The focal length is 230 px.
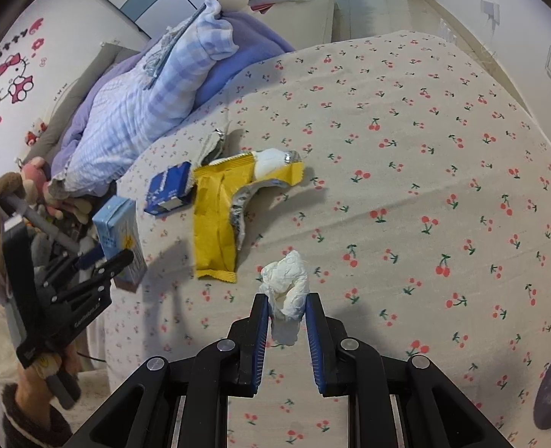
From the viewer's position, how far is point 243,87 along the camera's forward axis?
345 mm

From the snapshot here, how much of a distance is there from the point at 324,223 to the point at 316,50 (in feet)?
0.943

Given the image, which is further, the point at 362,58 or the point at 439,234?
the point at 362,58

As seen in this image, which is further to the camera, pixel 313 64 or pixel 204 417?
pixel 313 64

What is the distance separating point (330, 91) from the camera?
0.263 metres

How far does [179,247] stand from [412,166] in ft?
0.913

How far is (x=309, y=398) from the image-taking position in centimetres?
15.1

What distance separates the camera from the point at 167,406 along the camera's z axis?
5.0 cm

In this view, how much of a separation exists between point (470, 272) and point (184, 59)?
17.50 inches

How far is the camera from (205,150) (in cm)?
27.7

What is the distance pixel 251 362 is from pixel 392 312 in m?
0.129

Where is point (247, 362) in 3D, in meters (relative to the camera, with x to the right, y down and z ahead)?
(-0.010, 0.046, 0.068)

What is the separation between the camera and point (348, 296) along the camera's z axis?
0.565 ft

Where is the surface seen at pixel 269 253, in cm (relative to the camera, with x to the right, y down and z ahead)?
(-0.6, 2.7, 21.8)

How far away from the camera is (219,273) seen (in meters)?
0.228

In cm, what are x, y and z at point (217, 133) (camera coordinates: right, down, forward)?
(-7.7, -12.0, 28.7)

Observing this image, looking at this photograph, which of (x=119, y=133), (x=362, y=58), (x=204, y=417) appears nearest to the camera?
(x=204, y=417)

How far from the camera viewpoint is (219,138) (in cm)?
27.4

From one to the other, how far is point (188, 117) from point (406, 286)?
456 mm

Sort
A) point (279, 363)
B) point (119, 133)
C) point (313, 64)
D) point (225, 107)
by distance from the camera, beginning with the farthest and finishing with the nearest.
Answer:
point (119, 133) > point (225, 107) > point (313, 64) > point (279, 363)

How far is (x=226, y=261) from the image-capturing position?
0.221m

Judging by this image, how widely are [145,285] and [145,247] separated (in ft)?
0.206
